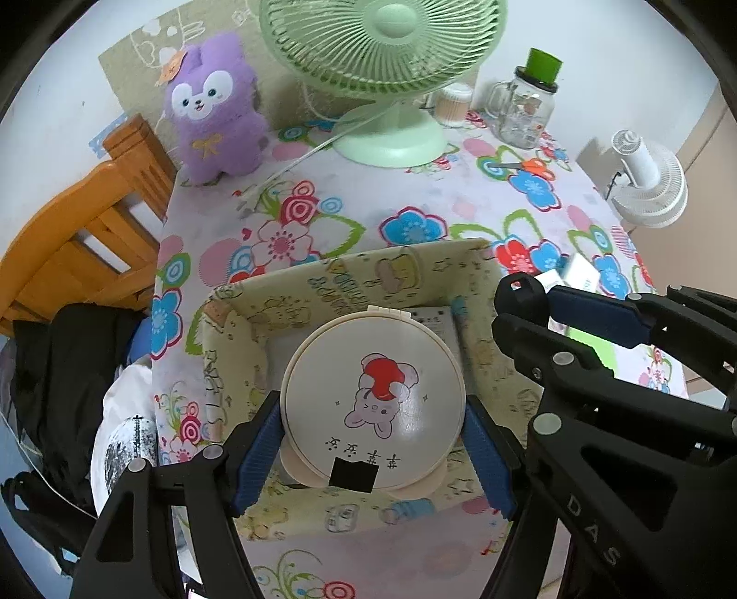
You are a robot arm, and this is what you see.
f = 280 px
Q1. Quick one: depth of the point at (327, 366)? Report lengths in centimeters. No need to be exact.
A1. 11 centimetres

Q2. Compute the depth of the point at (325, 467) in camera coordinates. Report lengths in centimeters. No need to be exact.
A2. 10 centimetres

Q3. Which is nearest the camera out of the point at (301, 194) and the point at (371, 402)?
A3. the point at (371, 402)

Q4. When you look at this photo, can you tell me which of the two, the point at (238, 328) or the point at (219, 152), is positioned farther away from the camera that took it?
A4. the point at (219, 152)

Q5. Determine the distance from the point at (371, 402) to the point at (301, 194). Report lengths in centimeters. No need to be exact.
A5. 30 centimetres

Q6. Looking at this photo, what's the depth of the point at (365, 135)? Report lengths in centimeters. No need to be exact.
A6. 33 centimetres

